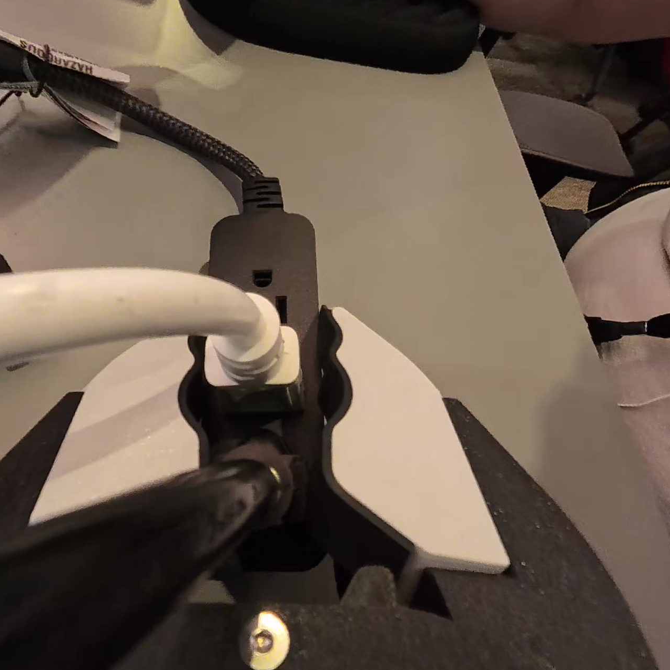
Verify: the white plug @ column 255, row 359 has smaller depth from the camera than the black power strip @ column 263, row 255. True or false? True
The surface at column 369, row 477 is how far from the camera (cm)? Estimated at 7.6 centimeters.
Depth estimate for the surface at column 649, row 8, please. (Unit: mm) I'd say 294 millimeters.
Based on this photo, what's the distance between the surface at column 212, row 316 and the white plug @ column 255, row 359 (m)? Approximately 0.025 meters.
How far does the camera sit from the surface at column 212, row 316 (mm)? Roughly 58 millimeters from the viewpoint.
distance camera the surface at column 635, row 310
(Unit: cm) Roughly 33.3 centimeters.
